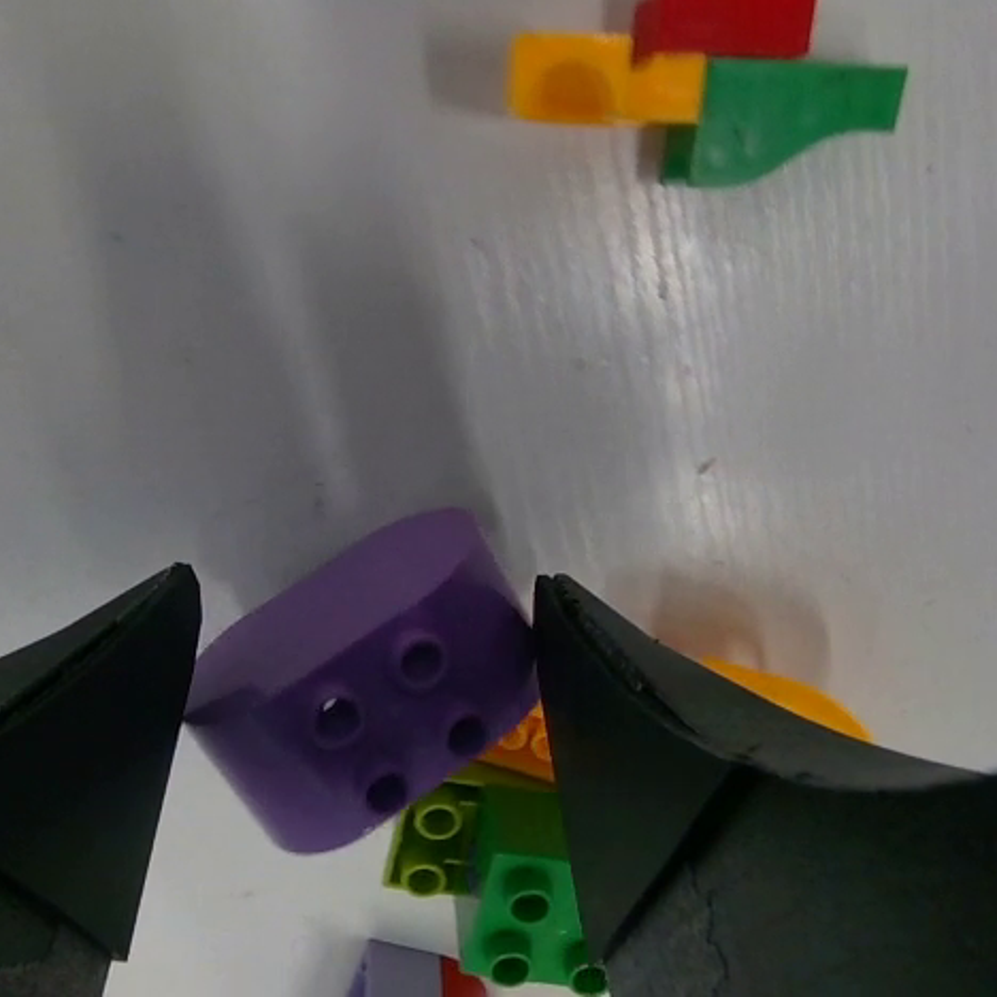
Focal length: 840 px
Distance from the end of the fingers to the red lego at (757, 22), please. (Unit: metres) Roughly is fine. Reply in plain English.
approx 0.11m

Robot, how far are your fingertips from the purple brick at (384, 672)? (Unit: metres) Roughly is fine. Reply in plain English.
Looks like 0.02m.

